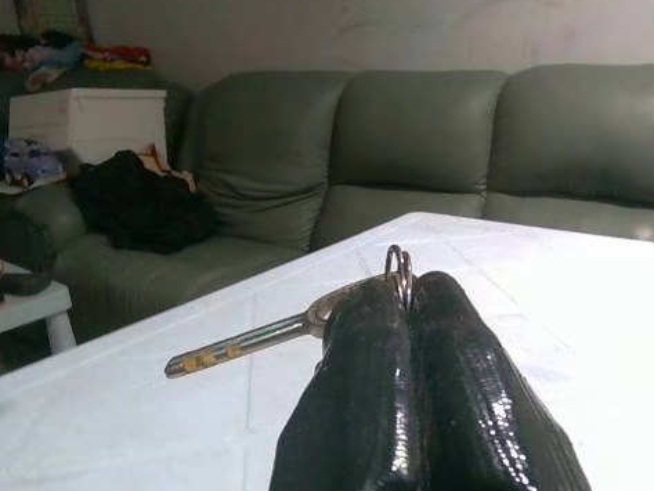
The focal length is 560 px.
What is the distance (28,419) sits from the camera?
11.93 inches

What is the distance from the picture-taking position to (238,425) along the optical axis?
296 mm

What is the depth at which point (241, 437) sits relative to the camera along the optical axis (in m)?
0.286

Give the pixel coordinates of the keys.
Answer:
[274, 334]

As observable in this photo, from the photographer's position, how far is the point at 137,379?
34.4cm

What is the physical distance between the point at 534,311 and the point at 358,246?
0.785 feet

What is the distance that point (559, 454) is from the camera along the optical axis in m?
0.059

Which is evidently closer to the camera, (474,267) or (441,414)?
(441,414)

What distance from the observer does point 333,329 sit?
7.8 cm

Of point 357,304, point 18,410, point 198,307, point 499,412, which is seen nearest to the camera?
point 499,412

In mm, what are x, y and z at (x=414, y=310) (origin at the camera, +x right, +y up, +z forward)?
(14, -10, 87)

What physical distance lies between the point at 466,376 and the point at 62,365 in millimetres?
355

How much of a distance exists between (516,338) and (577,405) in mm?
91

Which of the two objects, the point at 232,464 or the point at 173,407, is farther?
the point at 173,407

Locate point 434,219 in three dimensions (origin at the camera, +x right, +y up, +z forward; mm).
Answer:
(148, 35, 768)

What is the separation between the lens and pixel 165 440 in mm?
284

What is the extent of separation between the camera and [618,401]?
1.039ft

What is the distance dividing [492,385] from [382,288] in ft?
0.096
